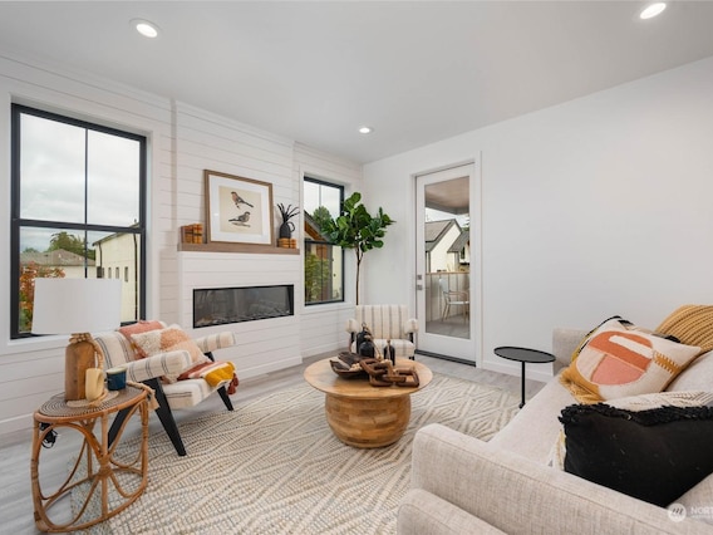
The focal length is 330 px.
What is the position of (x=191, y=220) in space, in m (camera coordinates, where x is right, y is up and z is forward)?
(-1.65, 0.47, 3.28)

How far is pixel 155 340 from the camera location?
2.34m

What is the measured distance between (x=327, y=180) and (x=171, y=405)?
3.46m

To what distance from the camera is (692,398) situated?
2.92ft

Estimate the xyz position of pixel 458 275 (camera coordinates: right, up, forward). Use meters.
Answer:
(1.30, -0.10, 4.12)

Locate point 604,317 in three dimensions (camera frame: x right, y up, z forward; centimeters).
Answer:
(224, -45, 294)

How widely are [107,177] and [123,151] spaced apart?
0.30 meters

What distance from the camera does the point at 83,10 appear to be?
6.70ft

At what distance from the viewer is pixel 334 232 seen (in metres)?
4.40

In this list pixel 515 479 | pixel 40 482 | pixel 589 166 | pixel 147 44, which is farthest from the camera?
pixel 589 166

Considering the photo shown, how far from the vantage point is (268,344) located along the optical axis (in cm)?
370

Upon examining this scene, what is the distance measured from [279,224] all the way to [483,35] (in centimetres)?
276

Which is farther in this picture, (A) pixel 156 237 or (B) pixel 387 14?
(A) pixel 156 237

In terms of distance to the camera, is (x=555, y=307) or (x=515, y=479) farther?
(x=555, y=307)

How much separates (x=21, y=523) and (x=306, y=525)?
52.9 inches

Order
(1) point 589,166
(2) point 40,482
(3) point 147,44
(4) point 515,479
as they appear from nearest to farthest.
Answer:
(4) point 515,479 < (2) point 40,482 < (3) point 147,44 < (1) point 589,166

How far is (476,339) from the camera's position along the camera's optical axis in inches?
150

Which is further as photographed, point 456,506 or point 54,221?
point 54,221

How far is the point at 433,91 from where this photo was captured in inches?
116

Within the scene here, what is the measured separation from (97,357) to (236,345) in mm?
1748

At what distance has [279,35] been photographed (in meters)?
2.25

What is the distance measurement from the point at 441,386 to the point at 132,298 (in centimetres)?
303

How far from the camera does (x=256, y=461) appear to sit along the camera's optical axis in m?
1.98
